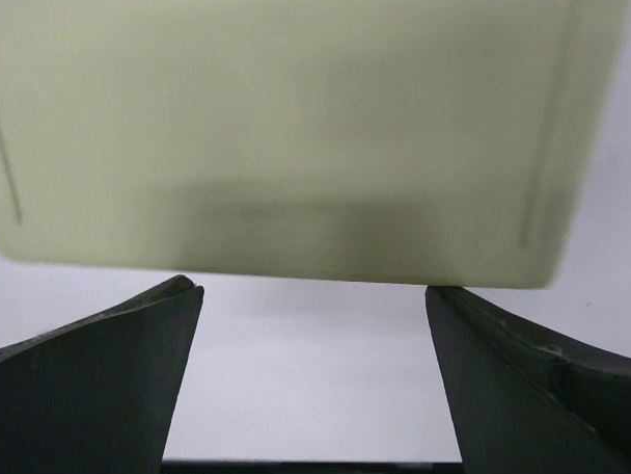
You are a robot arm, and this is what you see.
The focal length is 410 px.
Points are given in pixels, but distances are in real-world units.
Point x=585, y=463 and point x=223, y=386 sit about 23.0 cm from each other.
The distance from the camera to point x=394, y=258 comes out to 12.5 cm.
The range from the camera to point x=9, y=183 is 12.8 cm.
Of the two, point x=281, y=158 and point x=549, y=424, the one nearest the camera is point x=549, y=424.
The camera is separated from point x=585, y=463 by 6.8 cm.
